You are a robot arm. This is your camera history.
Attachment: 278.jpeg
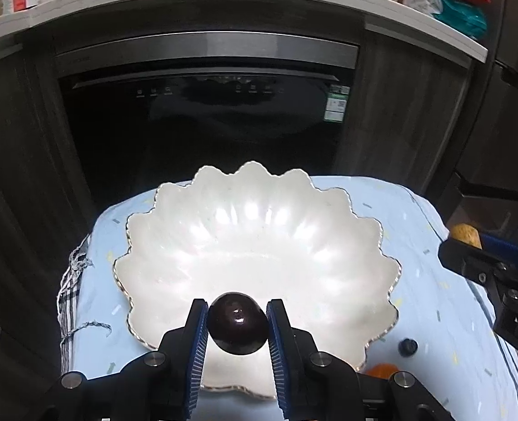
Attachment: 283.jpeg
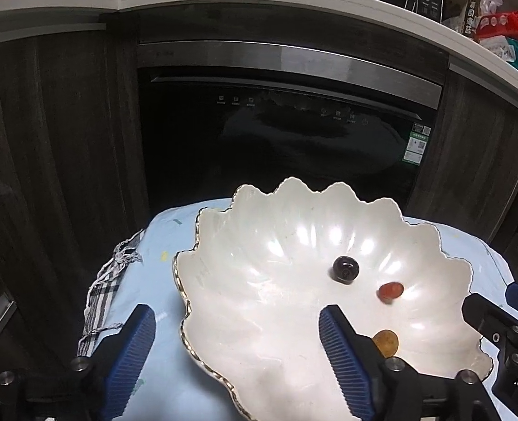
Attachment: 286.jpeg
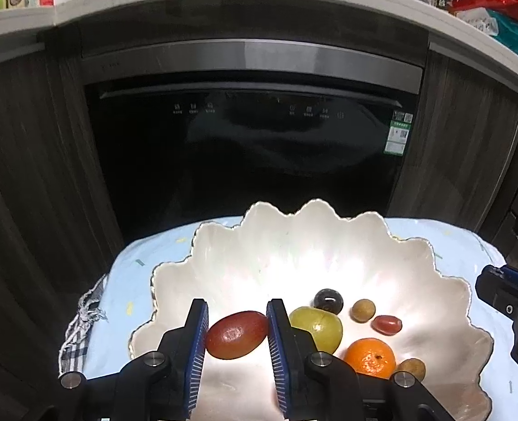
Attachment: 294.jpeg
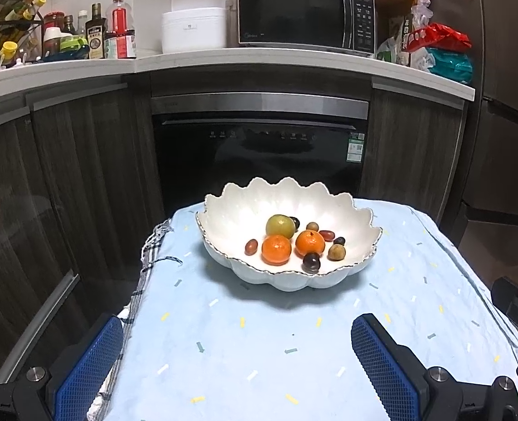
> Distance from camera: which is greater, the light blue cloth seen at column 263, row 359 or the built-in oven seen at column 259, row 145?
the built-in oven
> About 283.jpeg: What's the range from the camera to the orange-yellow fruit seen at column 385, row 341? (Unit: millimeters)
194 mm
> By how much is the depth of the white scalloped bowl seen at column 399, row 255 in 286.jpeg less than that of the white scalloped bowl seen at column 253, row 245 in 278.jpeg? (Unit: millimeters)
82 mm
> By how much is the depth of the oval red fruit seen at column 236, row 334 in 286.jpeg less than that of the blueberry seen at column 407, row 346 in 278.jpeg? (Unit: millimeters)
142 mm
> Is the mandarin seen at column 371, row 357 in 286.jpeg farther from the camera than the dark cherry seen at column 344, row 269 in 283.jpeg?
nope
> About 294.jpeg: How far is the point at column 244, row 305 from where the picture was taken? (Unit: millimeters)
339 mm
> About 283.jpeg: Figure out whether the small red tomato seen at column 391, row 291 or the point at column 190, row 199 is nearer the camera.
the small red tomato seen at column 391, row 291
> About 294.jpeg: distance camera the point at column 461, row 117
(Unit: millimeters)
635 mm
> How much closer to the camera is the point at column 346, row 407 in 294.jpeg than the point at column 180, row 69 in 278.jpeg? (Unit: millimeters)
238 mm
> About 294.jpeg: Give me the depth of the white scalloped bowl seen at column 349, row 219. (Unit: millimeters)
474 mm
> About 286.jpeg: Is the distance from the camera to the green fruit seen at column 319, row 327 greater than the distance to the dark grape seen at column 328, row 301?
nope
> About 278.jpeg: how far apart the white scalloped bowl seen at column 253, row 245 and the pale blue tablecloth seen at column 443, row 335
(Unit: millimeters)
275 mm
